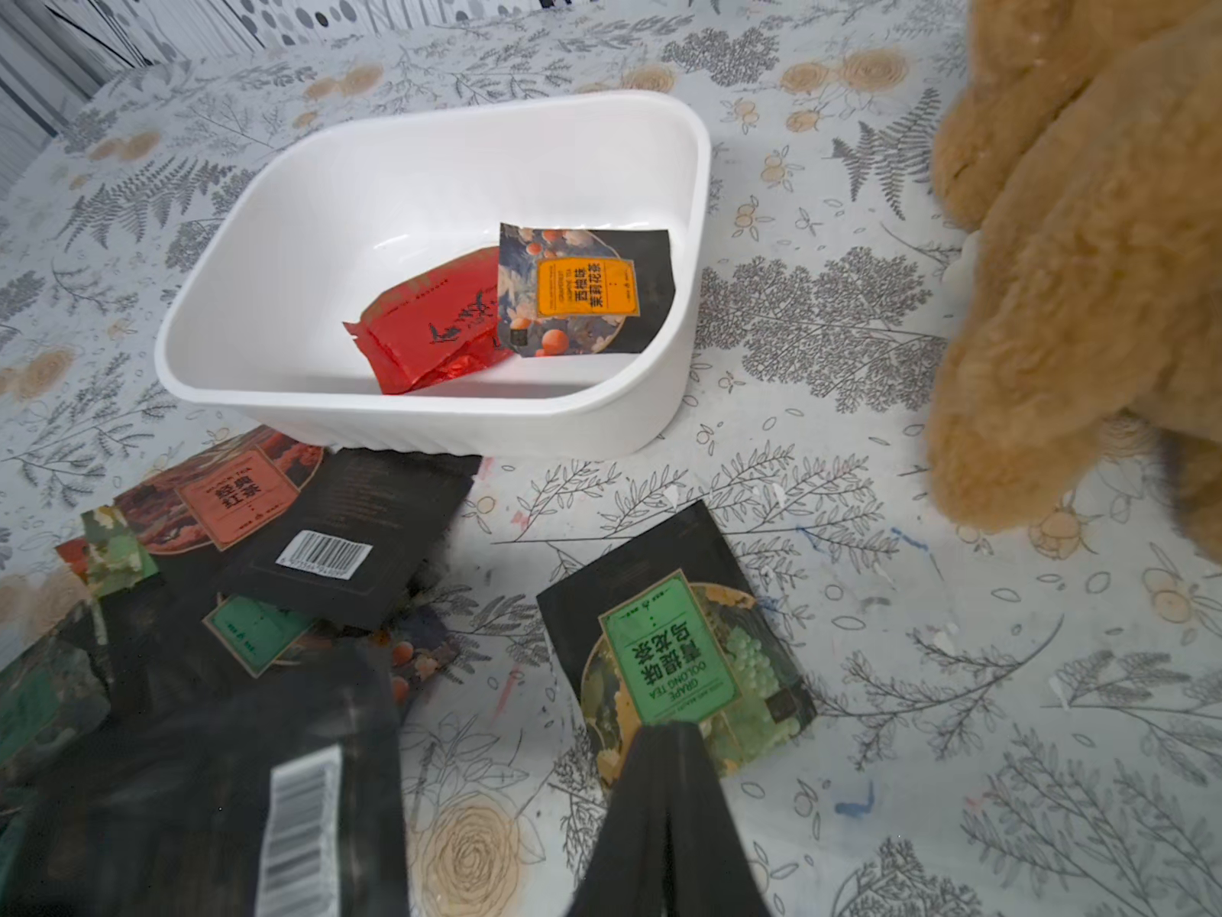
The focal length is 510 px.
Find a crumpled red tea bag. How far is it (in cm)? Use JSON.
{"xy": [433, 332], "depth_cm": 24.7}
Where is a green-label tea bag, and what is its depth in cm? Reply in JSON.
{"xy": [670, 652], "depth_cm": 19.3}
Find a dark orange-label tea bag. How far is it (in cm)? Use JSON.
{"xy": [587, 290], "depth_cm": 25.7}
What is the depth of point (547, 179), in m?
0.299
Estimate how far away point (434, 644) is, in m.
0.210
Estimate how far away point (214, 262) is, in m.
0.253
